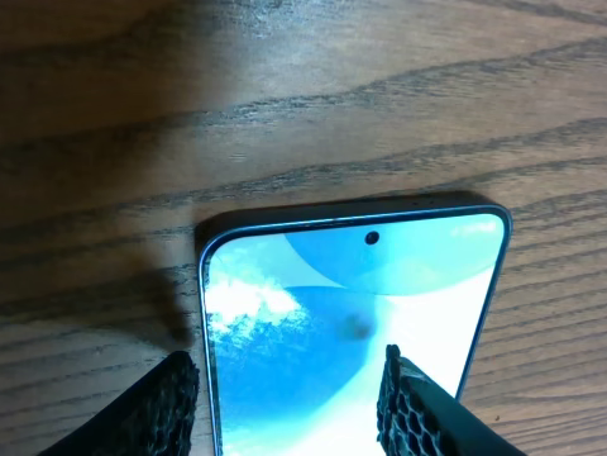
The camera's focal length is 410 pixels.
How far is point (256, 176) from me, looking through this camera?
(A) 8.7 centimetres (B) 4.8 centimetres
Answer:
A
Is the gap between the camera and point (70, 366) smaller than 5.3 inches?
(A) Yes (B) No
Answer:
A
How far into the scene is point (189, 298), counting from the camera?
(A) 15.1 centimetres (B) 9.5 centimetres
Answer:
B
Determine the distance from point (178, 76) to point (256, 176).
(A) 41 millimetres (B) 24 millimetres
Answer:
B
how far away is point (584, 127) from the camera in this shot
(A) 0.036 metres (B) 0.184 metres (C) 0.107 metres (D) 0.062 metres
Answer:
C
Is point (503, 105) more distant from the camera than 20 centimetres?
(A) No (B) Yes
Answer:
A
